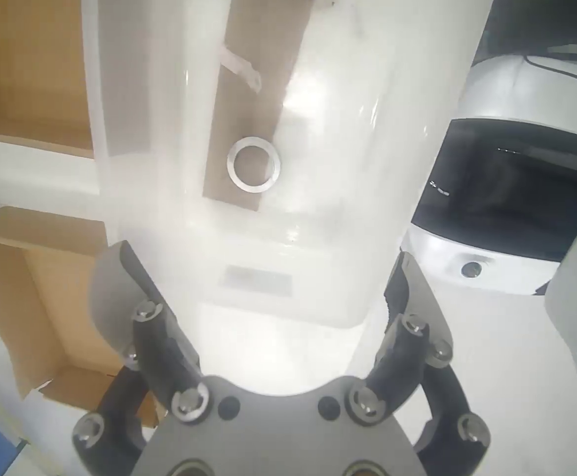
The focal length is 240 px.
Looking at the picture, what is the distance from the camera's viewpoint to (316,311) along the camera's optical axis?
0.662 ft

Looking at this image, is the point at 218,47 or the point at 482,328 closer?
the point at 218,47

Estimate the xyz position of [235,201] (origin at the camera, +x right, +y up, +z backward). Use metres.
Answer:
(-0.056, 0.039, -0.251)

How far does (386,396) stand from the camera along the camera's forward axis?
0.204 ft

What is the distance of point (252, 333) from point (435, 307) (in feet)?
0.917

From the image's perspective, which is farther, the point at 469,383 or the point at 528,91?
the point at 469,383

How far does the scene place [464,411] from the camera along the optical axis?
6.9cm

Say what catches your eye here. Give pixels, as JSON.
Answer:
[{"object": "metal ring", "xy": [253, 163]}, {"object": "clear tray", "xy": [332, 181]}]

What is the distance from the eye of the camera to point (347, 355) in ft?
1.088

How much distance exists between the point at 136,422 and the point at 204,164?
0.216 meters

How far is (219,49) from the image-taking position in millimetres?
195

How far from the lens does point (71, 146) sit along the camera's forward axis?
6.41 inches

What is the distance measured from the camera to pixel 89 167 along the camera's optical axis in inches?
9.50

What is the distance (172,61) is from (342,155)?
173 millimetres

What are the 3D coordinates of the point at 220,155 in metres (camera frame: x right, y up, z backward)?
(-0.067, 0.081, -0.232)

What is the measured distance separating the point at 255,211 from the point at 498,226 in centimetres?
69.7

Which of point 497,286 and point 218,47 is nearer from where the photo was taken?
point 218,47

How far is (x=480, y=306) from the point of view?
104.2 centimetres
